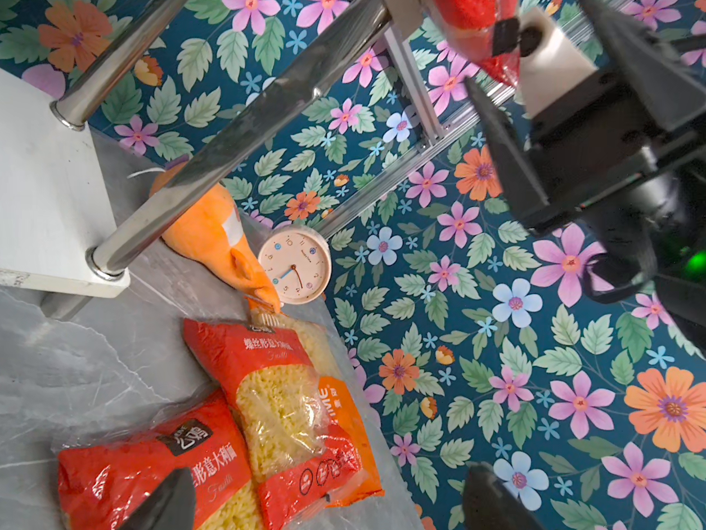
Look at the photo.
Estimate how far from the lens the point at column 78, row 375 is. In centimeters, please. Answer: 29.1
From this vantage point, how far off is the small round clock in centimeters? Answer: 62.6
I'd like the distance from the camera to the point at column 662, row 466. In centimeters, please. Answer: 60.4
